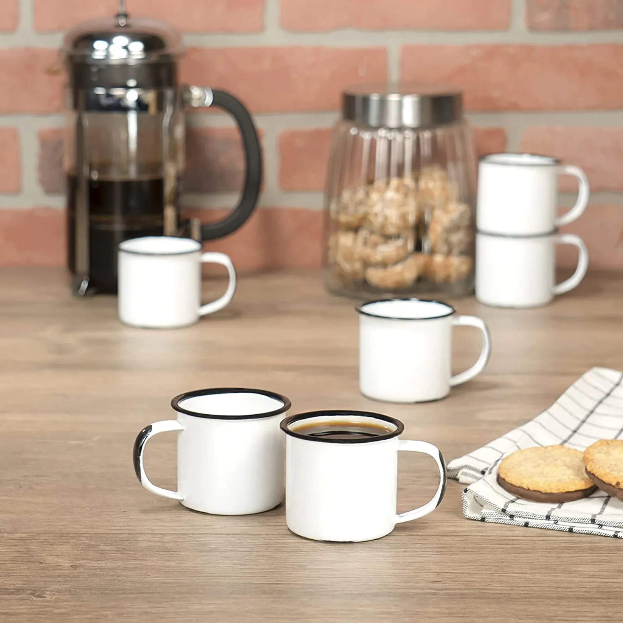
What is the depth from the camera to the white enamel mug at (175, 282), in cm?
206.5
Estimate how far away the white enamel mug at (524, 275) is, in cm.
214.6
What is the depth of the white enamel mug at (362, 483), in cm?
169.5
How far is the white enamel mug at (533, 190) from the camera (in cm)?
214.0
